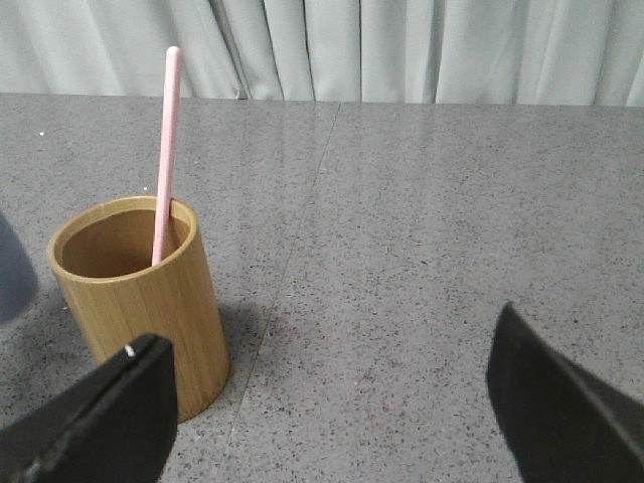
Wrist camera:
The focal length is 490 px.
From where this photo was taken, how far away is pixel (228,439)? 31.9 cm
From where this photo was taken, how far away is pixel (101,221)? 30.7 cm
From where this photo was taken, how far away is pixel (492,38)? 67.0 cm
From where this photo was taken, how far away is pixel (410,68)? 71.5 cm
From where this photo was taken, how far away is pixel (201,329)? 30.1 cm
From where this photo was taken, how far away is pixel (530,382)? 9.4 cm
